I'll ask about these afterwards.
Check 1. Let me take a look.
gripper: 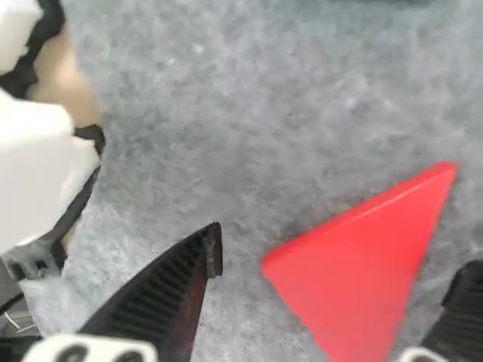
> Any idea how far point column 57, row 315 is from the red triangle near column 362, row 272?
143 millimetres
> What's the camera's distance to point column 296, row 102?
105 millimetres
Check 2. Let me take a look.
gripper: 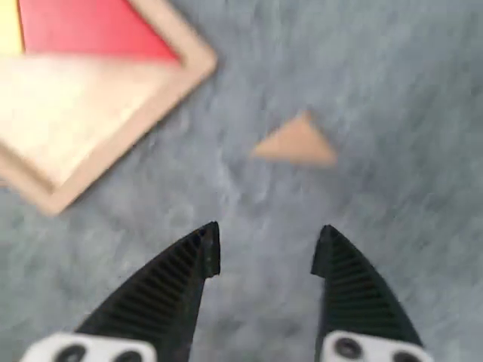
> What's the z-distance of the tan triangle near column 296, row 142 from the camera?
185 millimetres
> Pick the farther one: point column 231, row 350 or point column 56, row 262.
Point column 231, row 350
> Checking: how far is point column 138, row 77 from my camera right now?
166 millimetres
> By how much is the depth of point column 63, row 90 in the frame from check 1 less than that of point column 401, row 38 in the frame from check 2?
48 millimetres
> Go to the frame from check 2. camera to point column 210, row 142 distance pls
182 millimetres
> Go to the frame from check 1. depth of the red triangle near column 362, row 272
111 millimetres
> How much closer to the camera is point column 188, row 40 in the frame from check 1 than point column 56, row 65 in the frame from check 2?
55 millimetres
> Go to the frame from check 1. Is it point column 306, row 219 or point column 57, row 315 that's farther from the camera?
Point column 57, row 315
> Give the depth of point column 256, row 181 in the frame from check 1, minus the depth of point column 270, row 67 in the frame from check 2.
-53 millimetres
